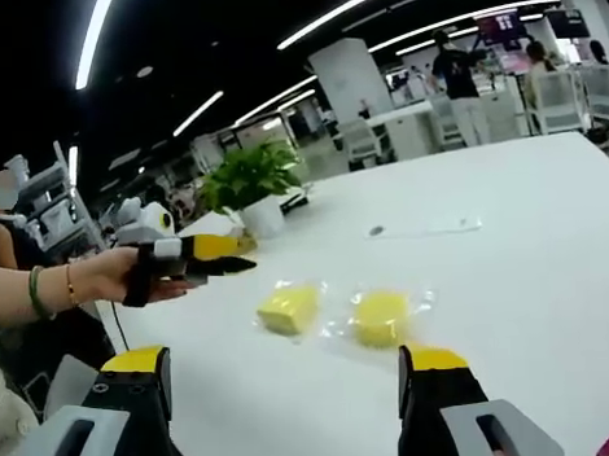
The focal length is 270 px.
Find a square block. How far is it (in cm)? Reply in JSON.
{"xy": [288, 308], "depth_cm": 44.6}
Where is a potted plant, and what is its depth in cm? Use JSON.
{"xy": [252, 176], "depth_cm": 88.7}
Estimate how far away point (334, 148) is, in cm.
541.7
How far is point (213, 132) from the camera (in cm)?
543.1
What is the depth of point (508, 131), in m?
2.043
